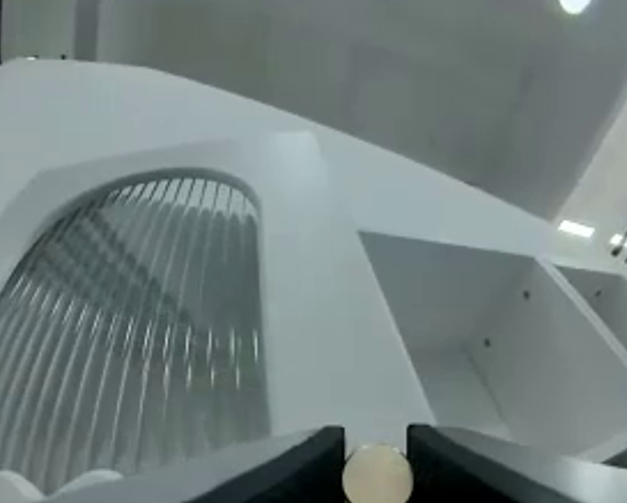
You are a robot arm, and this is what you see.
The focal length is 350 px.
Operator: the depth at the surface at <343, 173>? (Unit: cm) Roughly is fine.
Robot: About 126 centimetres.
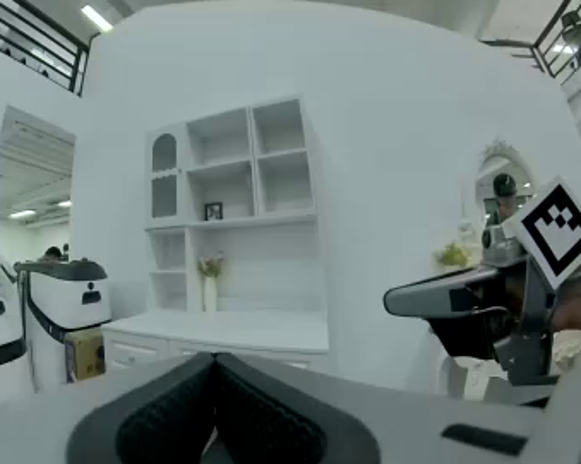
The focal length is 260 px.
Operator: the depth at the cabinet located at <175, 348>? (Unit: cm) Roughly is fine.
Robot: About 90 centimetres.
